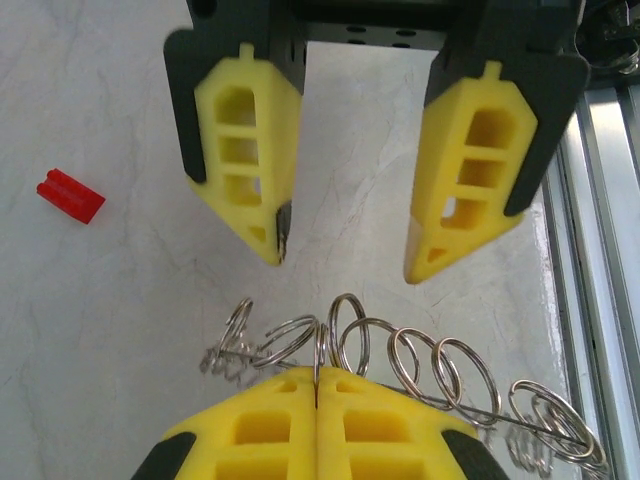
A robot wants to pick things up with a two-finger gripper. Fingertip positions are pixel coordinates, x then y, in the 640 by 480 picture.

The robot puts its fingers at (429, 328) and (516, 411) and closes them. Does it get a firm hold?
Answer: Yes

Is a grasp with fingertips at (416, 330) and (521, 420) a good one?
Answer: Yes

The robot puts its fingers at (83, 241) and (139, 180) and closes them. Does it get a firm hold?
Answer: No

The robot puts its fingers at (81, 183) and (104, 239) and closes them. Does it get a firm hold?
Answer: No

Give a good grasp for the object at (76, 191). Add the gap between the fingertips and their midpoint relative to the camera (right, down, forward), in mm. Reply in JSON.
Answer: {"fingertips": [[58, 219], [90, 177]], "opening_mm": 53, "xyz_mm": [-244, -44, 396]}

